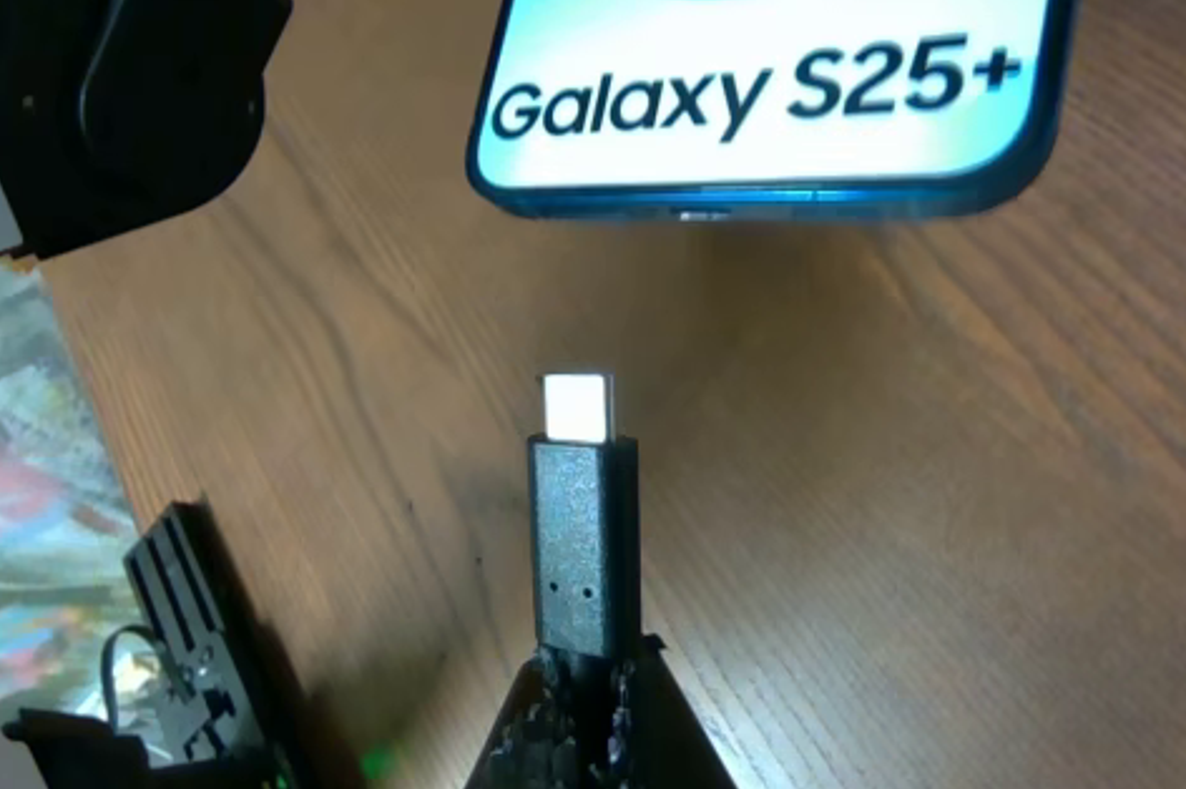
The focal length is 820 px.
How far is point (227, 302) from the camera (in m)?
0.579
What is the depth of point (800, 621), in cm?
34.2
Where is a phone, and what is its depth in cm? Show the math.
Position in the image: (702, 96)
Edges: (481, 97), (1061, 97)
Apparent size = 1061 − 481 = 580 px
Physical size ≈ 7.3 cm
Depth = focal length × physical size / apparent size = 820 × 7.3 / 580 = 10.3 cm
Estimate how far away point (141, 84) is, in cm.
17.7
